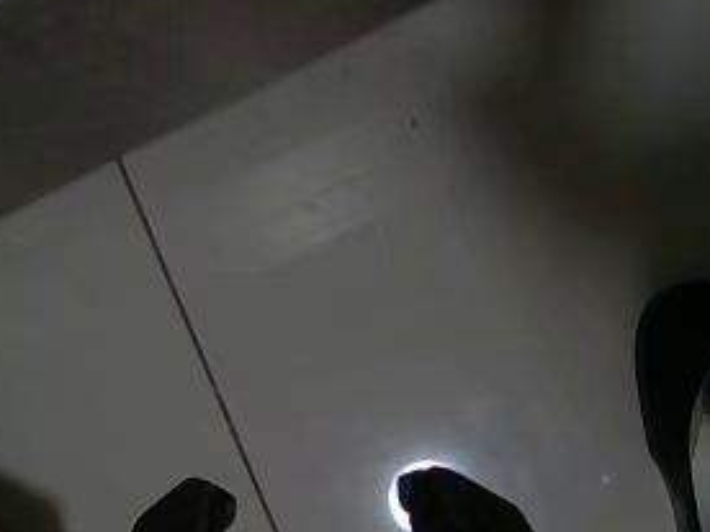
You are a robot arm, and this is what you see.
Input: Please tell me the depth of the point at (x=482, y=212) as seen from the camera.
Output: 666 millimeters
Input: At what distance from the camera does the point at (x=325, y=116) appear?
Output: 678 millimeters
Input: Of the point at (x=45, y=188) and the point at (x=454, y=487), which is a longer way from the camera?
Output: the point at (x=45, y=188)
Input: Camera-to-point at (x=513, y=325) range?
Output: 664 millimeters
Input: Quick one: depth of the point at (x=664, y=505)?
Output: 654 millimeters
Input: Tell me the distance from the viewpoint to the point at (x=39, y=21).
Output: 362 millimeters
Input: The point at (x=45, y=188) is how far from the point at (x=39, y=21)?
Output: 239 millimeters
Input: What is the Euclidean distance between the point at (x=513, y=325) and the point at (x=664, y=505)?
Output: 143 millimeters
